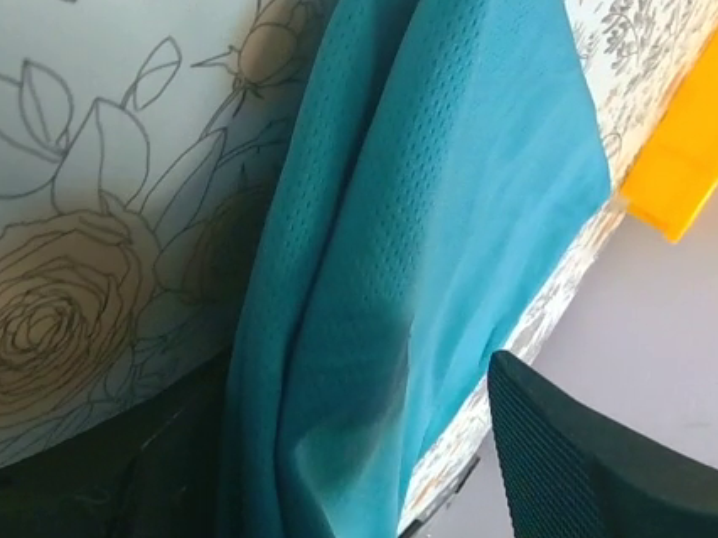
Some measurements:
Q: How far from the camera would you say the teal cloth at (418,209) is, in cm?
A: It's roughly 11.3 centimetres from the lens.
Q: Which one is more distant from the lens: point (479,238) or point (216,27)?
A: Point (479,238) is farther.
Q: In this picture, how far from the camera is point (127,176), in cm?
A: Point (127,176) sits about 9.4 centimetres away.
Q: How distant is the teal cloth at (418,209) from point (641,48), in cm?
A: About 26.6 centimetres apart.
Q: Compute the depth of point (290,235) in camera coordinates. [cm]
A: The depth is 11.1 centimetres.
Q: Who is nearer to the camera, point (641,48) or point (621,380)?
A: Point (641,48), I think.
